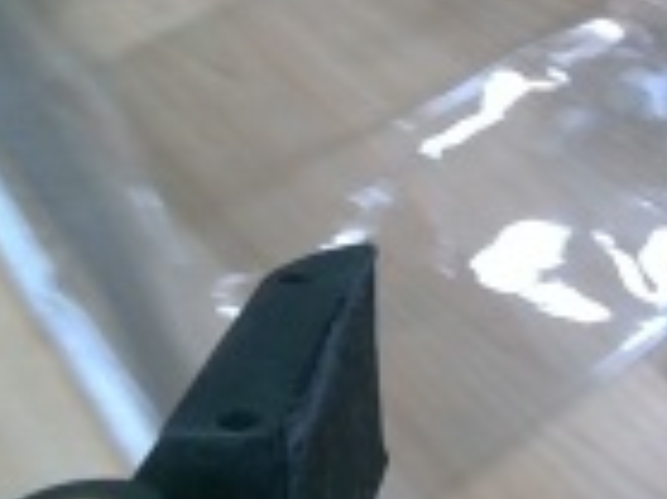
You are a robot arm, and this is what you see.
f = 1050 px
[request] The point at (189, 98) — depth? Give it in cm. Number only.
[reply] 32.5
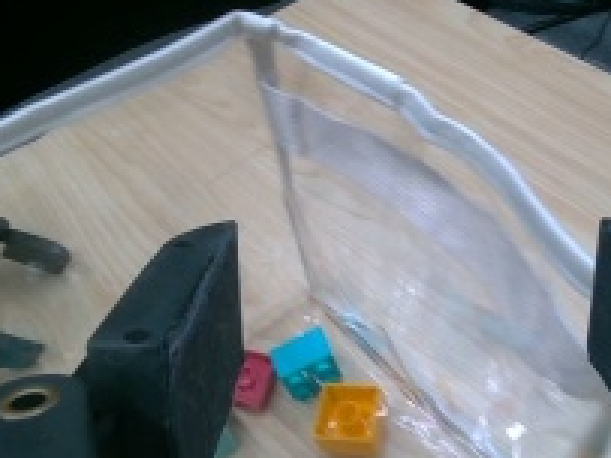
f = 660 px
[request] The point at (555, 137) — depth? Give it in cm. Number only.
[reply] 48.3
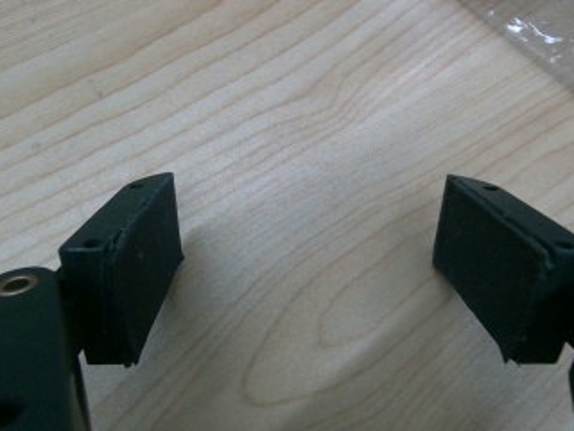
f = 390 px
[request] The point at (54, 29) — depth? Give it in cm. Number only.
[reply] 13.8
